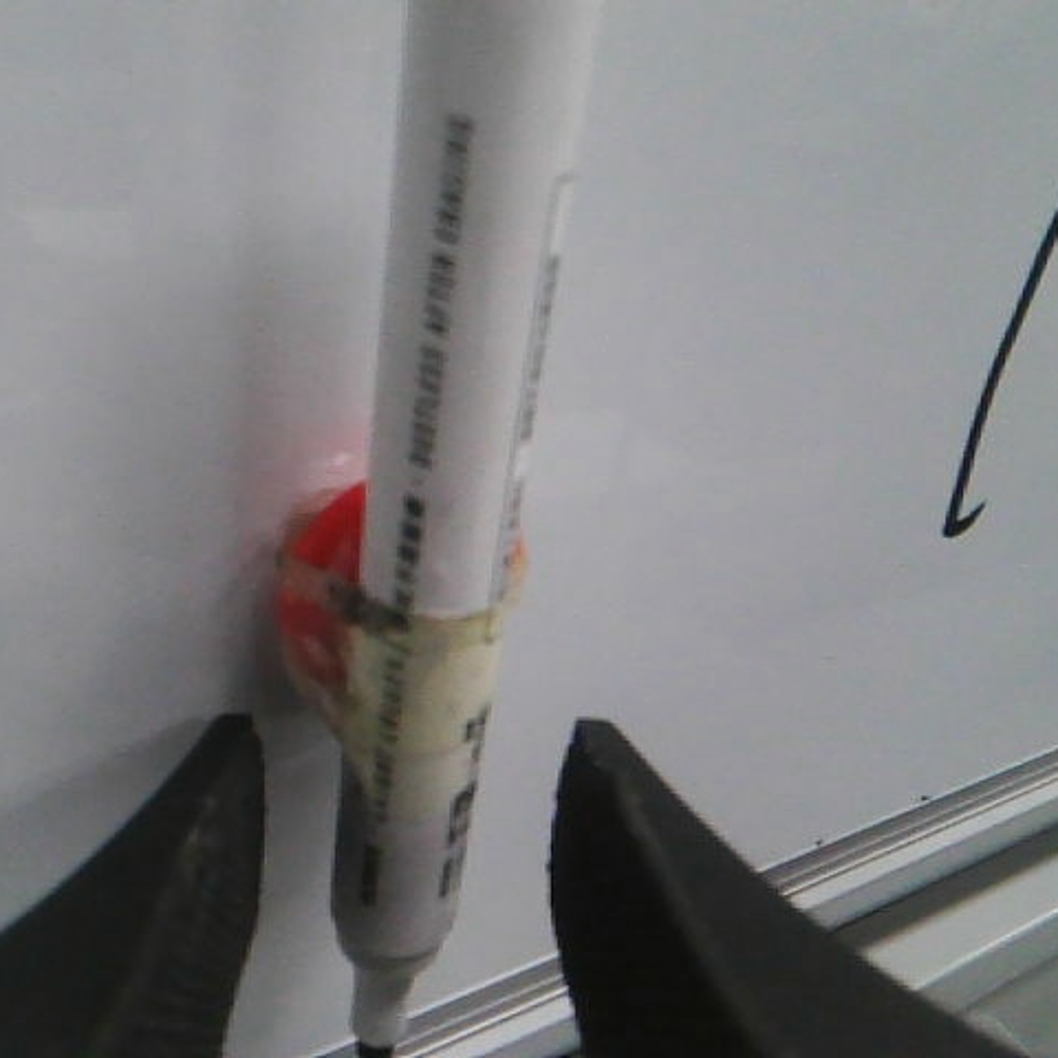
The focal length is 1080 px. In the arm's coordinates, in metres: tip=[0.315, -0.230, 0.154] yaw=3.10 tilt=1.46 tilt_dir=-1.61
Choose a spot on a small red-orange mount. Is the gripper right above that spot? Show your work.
Small red-orange mount: at (316, 578)
Going straight down, the gripper lands at: (391, 986)
Gap right in the image ~ -0.011 m
Gap up in the image ~ 0.003 m
Image right, in the arm's axes = (cos(yaw), sin(yaw)) = (cos(3.10), sin(3.10)) = (-0.999, 0.042)
Image up, in the arm's axes = (-sin(yaw), cos(yaw)) = (-0.042, -0.999)
Move = gap right * image right + gap up * image up = -0.011 * (-0.999, 0.042) + 0.003 * (-0.042, -0.999) = (0.011, -0.003) m
Goal = tip + move = (0.315, -0.230) + (0.011, -0.003) = (0.326, -0.233) m
Distance to move = sqrt(0.011**2 + (-0.003)**2) = 0.011 m
Lined up (within 0.02 m)? 0.011 < 0.02, so yes
